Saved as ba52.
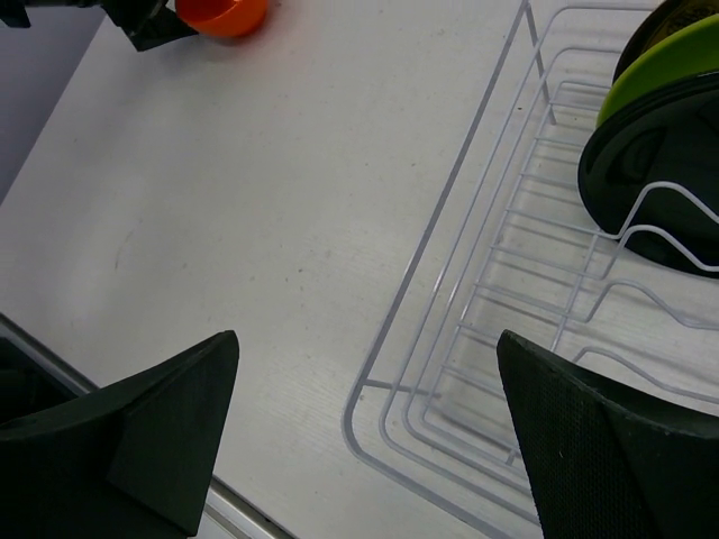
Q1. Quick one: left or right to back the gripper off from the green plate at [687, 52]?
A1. left

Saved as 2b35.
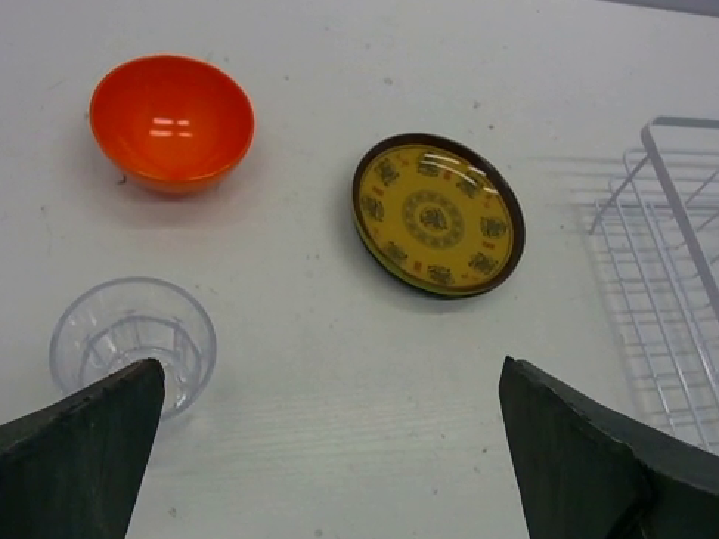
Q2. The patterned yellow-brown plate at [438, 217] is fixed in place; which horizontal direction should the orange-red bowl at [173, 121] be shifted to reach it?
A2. right

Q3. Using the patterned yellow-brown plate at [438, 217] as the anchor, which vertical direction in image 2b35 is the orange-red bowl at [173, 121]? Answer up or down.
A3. up

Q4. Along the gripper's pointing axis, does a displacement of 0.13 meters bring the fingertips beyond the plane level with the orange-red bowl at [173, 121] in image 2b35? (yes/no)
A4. No

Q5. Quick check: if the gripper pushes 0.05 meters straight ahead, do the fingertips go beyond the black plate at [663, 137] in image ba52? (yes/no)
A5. No

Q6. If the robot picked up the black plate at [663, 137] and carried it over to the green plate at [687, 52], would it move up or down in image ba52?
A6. up

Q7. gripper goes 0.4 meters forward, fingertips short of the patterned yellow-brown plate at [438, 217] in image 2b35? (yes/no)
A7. No

